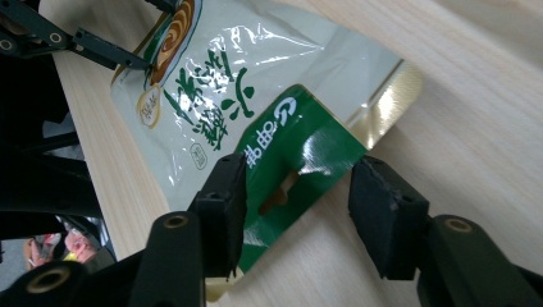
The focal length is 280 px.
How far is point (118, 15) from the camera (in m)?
0.227
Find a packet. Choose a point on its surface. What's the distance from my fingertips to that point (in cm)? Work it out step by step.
Where the fingertips would meet: at (293, 169), depth ≈ 11.2 cm
Packet: at (270, 86), depth ≈ 13.4 cm
Forward = object depth − fingertip depth = 13.4 − 11.2 = 2.2 cm
Right of the fingertips ≈ -0.9 cm
Down from the fingertips ≈ -3.9 cm
Straight-line distance = √(forward² + right² + down²) = √(2.2² + (-0.9)² + (-3.9)²) = 4.6 cm
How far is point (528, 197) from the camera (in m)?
0.092
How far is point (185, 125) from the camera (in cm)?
16.1
